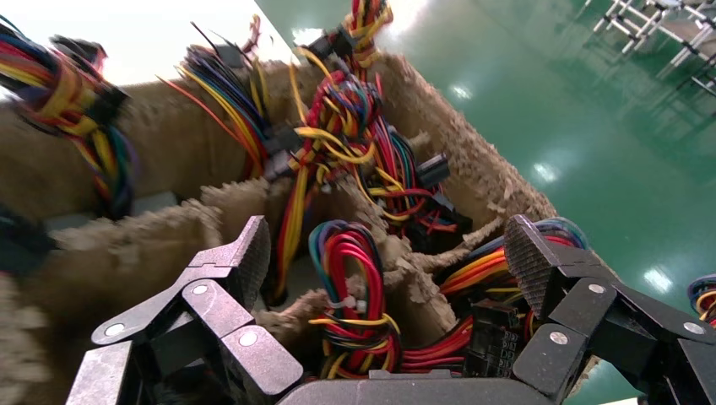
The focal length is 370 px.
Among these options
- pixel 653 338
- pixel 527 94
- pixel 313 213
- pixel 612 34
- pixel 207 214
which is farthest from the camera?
pixel 612 34

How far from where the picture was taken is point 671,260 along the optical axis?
1812 millimetres

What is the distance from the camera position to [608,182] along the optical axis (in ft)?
6.65

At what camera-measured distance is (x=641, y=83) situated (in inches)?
110.89

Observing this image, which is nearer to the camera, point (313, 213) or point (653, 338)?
point (653, 338)

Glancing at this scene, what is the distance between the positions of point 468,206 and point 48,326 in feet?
0.88

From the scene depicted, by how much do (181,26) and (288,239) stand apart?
2.100ft

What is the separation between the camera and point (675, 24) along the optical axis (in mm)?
2936

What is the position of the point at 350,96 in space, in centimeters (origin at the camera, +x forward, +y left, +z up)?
(19.4, 0.5, 5.8)

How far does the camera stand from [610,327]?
0.306ft

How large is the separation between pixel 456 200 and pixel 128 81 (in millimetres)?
233

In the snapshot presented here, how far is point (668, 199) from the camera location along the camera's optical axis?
2.09m

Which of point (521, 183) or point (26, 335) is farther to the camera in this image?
point (521, 183)

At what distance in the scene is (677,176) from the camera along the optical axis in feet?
7.39

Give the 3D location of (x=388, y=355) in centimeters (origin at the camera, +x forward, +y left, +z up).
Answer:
(17.5, -1.3, -7.1)

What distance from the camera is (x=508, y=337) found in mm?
179

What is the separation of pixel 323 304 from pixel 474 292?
0.297 feet

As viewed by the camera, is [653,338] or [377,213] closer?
[653,338]

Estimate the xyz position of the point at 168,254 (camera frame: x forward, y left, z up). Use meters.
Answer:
(0.214, 0.112, -0.028)

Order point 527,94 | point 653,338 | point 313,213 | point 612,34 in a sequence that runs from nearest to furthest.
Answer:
point 653,338 < point 313,213 < point 527,94 < point 612,34

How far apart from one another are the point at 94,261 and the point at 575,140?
2.46m

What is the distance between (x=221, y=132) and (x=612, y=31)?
4.12 metres

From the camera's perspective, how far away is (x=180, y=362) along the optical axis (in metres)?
0.10
